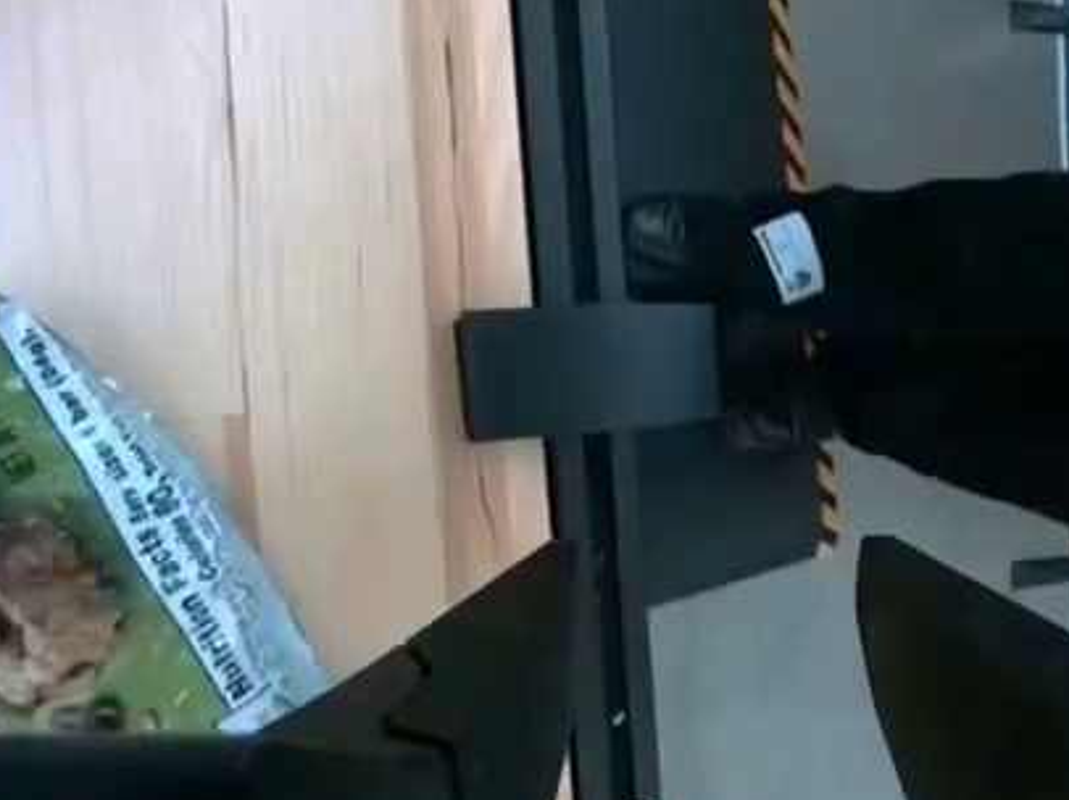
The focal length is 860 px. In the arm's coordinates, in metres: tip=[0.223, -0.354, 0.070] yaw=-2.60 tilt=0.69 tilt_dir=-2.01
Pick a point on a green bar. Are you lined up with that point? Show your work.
Green bar: pixel (40, 543)
Spot straight below the gripper: (493, 532)
Offset right in the image ≈ -0.074 m
Offset up in the image ≈ 0.005 m
Image right, in the arm's axes = (cos(yaw), sin(yaw)) = (cos(-2.60), sin(-2.60)) = (-0.857, -0.516)
Image up, in the arm's axes = (-sin(yaw), cos(yaw)) = (0.516, -0.857)
Move = offset right × image right + offset up × image up = -0.074 × (-0.857, -0.516) + 0.005 × (0.516, -0.857) = (0.066, 0.034) m
Goal = tip + move = (0.223, -0.354) + (0.066, 0.034) = (0.289, -0.320) m
Length of the move = √(0.066² + 0.034²) = 0.074 m
Lined up (within 0.02 m)? 0.074 ≥ 0.02, so no
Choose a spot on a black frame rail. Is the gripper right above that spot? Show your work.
Black frame rail: pixel (604, 561)
Spot straight below the gripper: (493, 532)
Offset right in the image ≈ 0.025 m
Offset up in the image ≈ -0.008 m
Image right, in the arm's axes = (cos(yaw), sin(yaw)) = (cos(-2.60), sin(-2.60)) = (-0.857, -0.516)
Image up, in the arm's axes = (-sin(yaw), cos(yaw)) = (0.516, -0.857)
Move = offset right × image right + offset up × image up = 0.025 × (-0.857, -0.516) + (-0.008) × (0.516, -0.857) = (-0.026, -0.006) m
Goal = tip + move = (0.223, -0.354) + (-0.026, -0.006) = (0.197, -0.360) m
Length of the move = √((-0.026)² + (-0.006)²) = 0.027 m
Lined up (within 0.02 m)? 0.027 ≥ 0.02, so no
